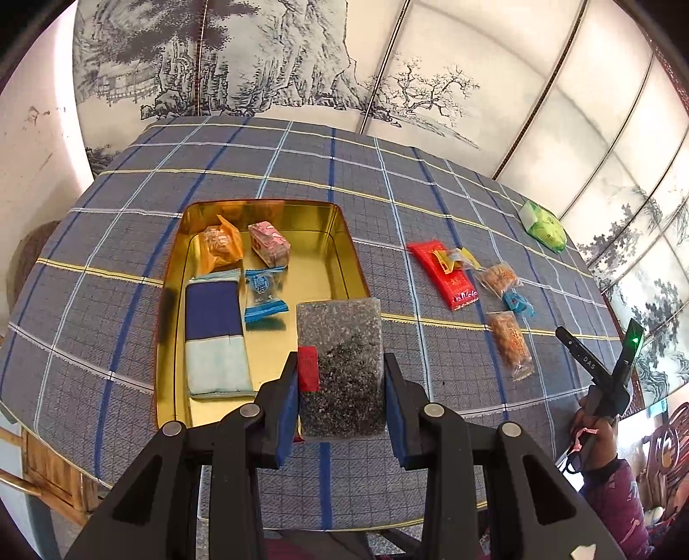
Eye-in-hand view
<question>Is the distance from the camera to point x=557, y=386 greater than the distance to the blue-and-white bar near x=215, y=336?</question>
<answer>yes</answer>
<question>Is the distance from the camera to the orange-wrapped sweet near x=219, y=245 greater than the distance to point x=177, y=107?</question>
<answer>no</answer>
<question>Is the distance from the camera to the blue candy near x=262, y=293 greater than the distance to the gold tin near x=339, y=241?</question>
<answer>no</answer>
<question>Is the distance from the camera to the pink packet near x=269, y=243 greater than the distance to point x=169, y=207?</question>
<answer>no</answer>
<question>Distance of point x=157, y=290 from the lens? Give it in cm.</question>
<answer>23.0 centimetres from the camera.</answer>
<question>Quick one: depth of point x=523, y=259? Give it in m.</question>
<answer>Roughly 0.449 metres.</answer>
